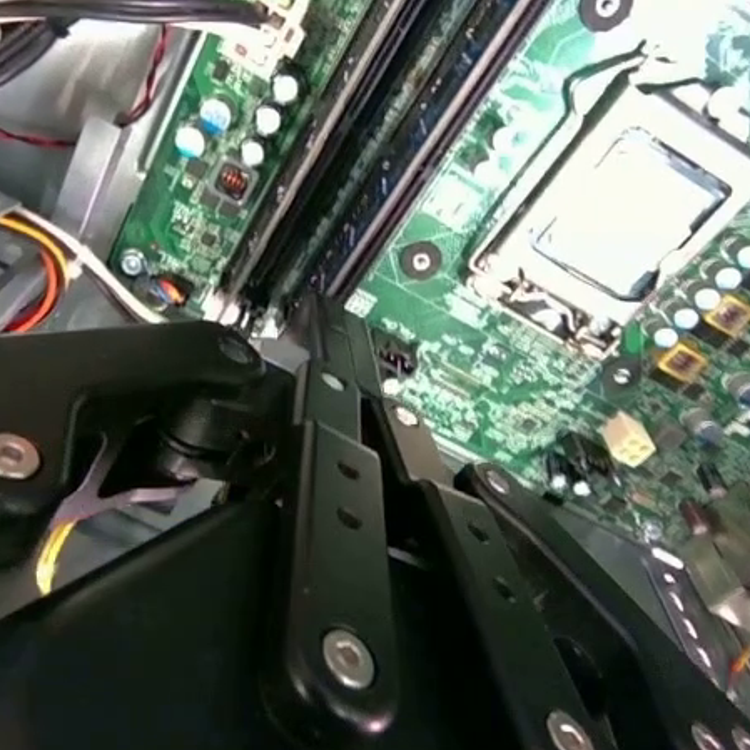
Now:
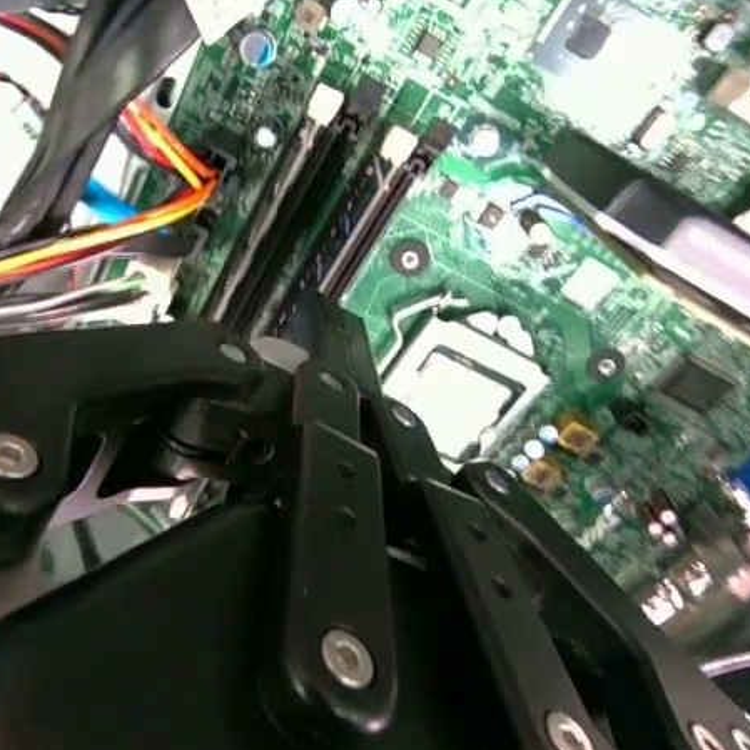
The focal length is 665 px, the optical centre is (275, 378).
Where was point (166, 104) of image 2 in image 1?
out of view
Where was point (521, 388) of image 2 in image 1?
[726, 192]
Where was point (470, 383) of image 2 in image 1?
[663, 181]
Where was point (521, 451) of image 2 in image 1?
[710, 284]
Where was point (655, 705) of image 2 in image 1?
on the gripper
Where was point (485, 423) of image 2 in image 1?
[670, 243]
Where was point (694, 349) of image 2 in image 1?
out of view
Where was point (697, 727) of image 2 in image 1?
on the gripper
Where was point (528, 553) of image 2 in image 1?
on the gripper
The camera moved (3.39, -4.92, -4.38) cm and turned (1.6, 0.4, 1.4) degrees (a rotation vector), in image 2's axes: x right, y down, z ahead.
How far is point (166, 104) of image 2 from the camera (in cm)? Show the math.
Match in image 1: out of view, so can't triangulate
Depth by eye ≈ 18.2 cm
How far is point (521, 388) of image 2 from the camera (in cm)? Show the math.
Match in image 1: (726, 192)
Lens distortion: too large to triangulate
Depth by eye ≈ 21.5 cm
